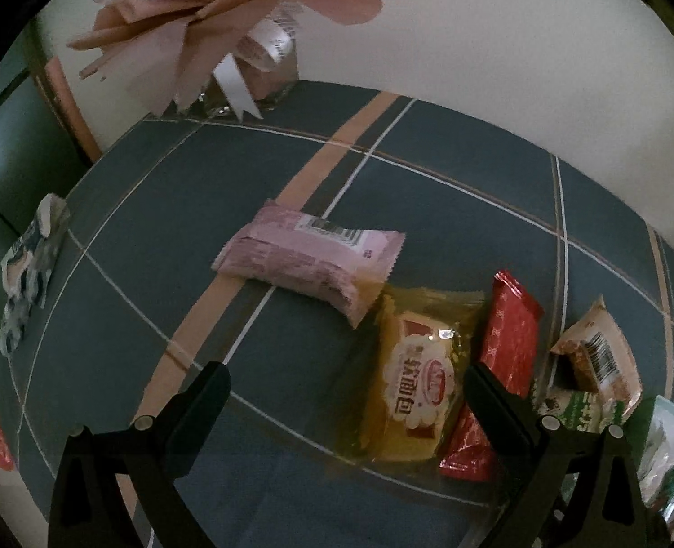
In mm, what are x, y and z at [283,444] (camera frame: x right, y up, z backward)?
(-31, -95, -132)

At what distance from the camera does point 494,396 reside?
7.5 cm

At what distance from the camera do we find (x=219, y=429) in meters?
0.136

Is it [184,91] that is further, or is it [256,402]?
[184,91]

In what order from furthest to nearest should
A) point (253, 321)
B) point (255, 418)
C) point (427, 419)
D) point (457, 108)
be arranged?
point (457, 108), point (253, 321), point (255, 418), point (427, 419)

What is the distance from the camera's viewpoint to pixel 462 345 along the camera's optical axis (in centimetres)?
12.1

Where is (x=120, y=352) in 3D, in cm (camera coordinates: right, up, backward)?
(-17.0, -5.8, -15.9)

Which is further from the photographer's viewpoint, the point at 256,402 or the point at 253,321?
the point at 253,321

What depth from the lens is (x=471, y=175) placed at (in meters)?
0.226

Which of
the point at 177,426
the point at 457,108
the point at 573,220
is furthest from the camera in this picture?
the point at 457,108

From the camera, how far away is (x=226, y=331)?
0.545 ft

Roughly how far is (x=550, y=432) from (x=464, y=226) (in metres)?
0.172

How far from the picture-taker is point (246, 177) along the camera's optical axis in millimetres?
235

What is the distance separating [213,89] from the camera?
26.3 centimetres

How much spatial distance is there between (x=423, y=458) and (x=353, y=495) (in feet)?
0.168

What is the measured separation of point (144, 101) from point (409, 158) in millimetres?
269

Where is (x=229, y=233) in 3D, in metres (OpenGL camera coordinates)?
(-0.085, 0.033, -0.204)

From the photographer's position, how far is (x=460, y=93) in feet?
0.881

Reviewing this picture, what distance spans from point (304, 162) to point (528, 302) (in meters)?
0.217

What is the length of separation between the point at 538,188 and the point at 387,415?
26.7 centimetres

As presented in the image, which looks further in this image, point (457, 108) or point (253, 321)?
point (457, 108)

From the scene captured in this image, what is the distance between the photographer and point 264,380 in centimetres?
15.1

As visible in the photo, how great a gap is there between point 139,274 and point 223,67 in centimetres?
21.7
